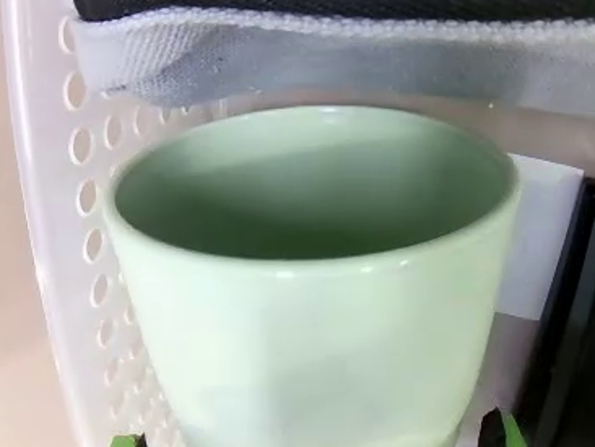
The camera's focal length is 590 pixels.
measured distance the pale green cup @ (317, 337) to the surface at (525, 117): 97 mm
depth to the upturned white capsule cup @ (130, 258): Not in view
